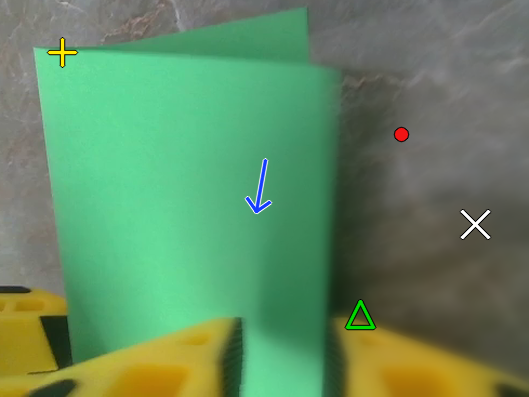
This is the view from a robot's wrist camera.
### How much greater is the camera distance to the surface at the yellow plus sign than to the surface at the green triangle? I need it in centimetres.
2.2cm

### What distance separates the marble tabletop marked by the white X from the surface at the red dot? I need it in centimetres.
2.1cm

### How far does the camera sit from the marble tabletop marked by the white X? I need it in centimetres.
7.3cm

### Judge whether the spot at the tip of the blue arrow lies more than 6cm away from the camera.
Yes

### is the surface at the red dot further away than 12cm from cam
No

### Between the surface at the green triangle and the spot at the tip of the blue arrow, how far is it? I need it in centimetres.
3.2cm

